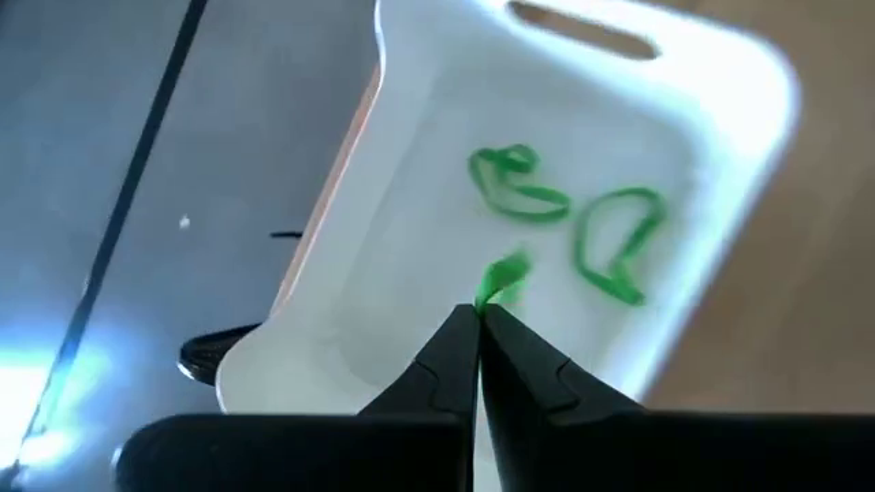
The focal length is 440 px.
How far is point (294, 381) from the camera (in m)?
0.200
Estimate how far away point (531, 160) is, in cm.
21.3
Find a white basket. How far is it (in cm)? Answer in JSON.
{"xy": [670, 123], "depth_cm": 19.4}
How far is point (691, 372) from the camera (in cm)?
19.4
